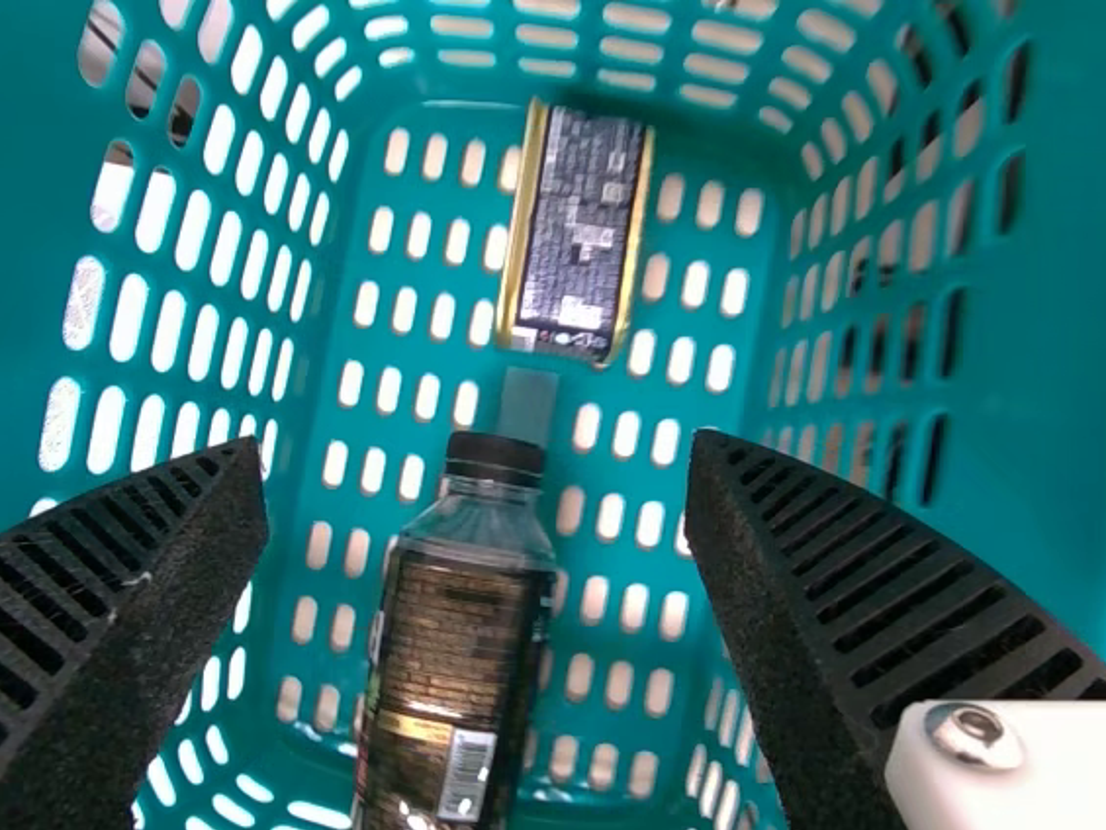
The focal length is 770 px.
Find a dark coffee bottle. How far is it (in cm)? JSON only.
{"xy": [455, 674], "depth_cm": 27.7}
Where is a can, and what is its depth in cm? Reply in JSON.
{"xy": [572, 235], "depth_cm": 29.9}
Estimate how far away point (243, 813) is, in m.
0.31
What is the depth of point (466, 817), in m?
0.28
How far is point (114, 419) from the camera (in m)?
0.23
